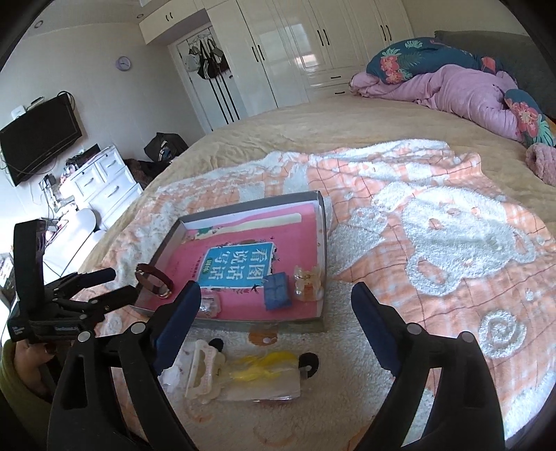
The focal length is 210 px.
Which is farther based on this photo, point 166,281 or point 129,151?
point 129,151

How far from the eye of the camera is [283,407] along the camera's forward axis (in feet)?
0.48

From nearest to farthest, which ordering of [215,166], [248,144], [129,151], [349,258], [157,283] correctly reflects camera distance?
[349,258]
[157,283]
[215,166]
[248,144]
[129,151]

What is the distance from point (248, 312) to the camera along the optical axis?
254 mm

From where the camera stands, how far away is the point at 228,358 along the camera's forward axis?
0.21 meters

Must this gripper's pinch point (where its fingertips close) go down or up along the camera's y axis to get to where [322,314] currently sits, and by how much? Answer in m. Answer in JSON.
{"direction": "down", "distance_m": 0.045}

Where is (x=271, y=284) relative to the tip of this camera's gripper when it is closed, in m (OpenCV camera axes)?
(-0.006, 0.030, 0.119)

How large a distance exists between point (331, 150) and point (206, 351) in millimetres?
562

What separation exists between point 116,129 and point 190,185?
1805 millimetres

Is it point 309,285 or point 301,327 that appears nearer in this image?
point 301,327

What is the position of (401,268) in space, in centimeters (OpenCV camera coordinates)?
(15.1, 4.8, 22.2)

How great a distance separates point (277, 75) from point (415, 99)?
1823 millimetres

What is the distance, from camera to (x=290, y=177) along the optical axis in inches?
19.06

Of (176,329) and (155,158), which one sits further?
(155,158)

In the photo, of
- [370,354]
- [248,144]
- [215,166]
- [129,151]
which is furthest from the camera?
[129,151]

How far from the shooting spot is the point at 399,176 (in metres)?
0.35

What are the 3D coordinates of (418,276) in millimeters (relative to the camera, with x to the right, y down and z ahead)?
(168, 56, 205)

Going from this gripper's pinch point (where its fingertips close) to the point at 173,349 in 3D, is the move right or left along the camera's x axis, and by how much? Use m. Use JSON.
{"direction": "left", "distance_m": 0.046}

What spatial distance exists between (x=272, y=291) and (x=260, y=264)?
7.4 centimetres

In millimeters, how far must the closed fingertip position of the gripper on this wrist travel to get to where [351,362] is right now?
124

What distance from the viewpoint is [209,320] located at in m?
0.22

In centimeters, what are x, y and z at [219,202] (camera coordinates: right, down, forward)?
(-14.0, -6.6, 51.4)

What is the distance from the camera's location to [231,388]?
162mm

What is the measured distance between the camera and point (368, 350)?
0.17 metres

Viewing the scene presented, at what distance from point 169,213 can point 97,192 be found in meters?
1.19

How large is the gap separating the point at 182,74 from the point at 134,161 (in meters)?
2.08

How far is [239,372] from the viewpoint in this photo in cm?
17.3
